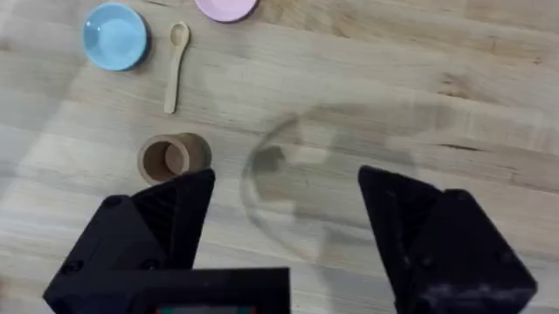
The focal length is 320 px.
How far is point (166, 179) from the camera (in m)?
0.359
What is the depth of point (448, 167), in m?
0.387
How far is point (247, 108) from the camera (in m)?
0.391
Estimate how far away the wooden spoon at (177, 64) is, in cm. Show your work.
Actual size ≈ 11.1 cm
Edge pixels: (174, 113), (181, 21)
Size in the image = sqrt((181 - 174)^2 + (113 - 21)^2) = 92 px
Depth = focal length * actual size / size in the image = 320 * 11.1 / 92 = 38.6 cm
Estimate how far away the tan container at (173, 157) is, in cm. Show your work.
Actual size ≈ 8.3 cm
Edge pixels: (138, 165), (207, 143)
Size in the image = sqrt((207 - 138)^2 + (165 - 143)^2) = 72 px
Depth = focal length * actual size / size in the image = 320 * 8.3 / 72 = 36.9 cm
